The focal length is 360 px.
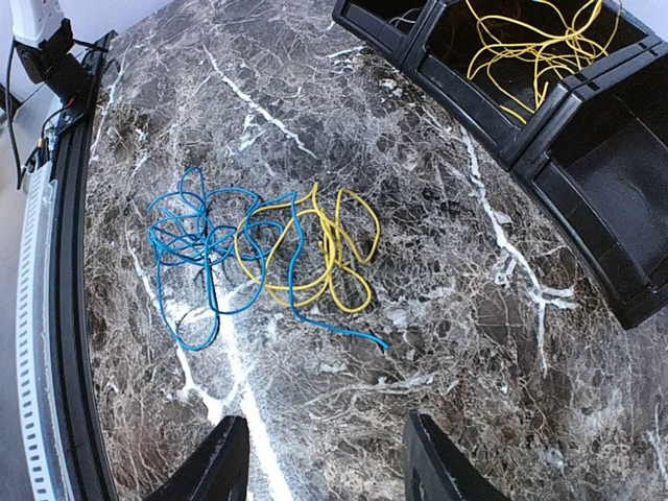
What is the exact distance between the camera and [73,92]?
1.385ft

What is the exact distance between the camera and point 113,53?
0.485 meters

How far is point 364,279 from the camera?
223mm

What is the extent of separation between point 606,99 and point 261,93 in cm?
29.1

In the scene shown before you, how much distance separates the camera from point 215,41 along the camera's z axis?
0.393m

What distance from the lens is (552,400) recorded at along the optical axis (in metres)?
0.165

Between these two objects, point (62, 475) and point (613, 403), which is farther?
point (62, 475)

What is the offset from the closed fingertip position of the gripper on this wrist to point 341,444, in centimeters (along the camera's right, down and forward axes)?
(1.0, 5.9, 9.3)

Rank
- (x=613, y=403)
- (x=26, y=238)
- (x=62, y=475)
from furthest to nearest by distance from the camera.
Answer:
1. (x=26, y=238)
2. (x=62, y=475)
3. (x=613, y=403)

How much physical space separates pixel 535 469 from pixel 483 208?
168 millimetres

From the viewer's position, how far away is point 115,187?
32.3 cm

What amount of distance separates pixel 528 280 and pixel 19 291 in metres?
0.489

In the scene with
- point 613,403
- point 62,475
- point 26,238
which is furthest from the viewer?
point 26,238

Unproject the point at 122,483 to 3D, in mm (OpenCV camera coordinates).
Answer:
(-152, 175, 201)

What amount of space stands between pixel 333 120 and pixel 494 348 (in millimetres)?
211

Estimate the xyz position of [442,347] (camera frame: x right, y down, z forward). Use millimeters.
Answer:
(68, 56, 196)

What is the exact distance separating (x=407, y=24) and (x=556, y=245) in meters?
0.264

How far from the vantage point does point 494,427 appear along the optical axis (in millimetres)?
169

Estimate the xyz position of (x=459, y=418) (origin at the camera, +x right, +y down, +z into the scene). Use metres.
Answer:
(0.076, 0.094, 0.177)

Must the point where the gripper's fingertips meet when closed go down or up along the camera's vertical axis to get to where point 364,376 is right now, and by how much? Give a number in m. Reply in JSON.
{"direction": "down", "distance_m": 0.021}

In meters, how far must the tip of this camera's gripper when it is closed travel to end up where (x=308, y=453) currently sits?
0.116

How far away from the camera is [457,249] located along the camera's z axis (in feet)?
0.708

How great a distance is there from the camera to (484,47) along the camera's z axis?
0.249m

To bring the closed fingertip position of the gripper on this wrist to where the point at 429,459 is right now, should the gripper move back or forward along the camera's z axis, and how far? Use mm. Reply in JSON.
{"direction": "back", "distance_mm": 21}

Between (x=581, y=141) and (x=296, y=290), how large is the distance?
21.9 centimetres

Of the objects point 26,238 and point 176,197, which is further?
point 26,238

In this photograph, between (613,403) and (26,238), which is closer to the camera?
(613,403)
